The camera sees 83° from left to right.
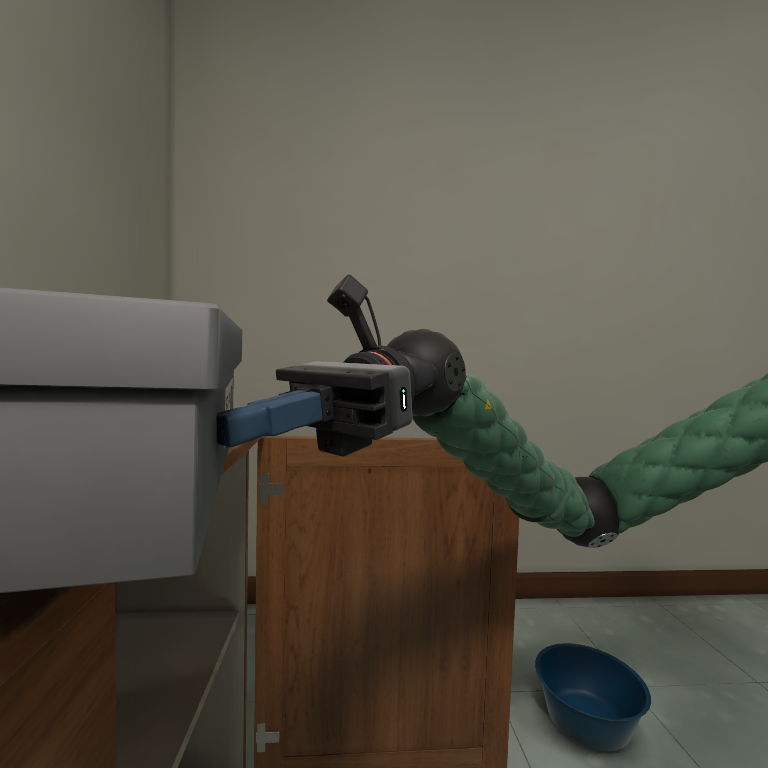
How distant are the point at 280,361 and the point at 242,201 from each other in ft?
1.908

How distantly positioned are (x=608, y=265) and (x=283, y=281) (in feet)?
4.055

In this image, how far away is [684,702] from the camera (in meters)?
1.207

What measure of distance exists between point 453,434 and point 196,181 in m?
1.505

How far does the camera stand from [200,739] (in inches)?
33.62

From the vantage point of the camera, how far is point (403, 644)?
0.879 metres

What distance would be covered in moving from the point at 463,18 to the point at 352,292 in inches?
69.01

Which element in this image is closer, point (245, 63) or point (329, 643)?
point (329, 643)

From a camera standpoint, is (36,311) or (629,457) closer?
(36,311)

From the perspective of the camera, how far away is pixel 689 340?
171.5 cm

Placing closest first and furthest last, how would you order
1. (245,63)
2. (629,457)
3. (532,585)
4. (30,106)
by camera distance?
(629,457) → (30,106) → (245,63) → (532,585)

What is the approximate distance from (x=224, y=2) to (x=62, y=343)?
1906 mm

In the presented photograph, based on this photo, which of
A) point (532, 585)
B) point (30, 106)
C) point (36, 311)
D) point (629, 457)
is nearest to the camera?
point (36, 311)

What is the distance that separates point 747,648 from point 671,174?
1708 millimetres

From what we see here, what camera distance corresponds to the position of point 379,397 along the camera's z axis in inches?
12.39

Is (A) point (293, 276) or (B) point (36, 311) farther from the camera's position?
(A) point (293, 276)

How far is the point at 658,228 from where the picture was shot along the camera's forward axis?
5.496 feet

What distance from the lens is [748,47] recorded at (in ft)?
5.446

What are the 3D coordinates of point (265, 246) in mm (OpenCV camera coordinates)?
(-426, -494, 1555)

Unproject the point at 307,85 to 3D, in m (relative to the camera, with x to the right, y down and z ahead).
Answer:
(-0.271, -1.057, 1.533)

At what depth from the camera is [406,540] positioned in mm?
866

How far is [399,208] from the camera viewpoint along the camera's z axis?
1.587m

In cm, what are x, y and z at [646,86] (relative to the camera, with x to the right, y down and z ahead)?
(99.2, -112.4, 163.6)
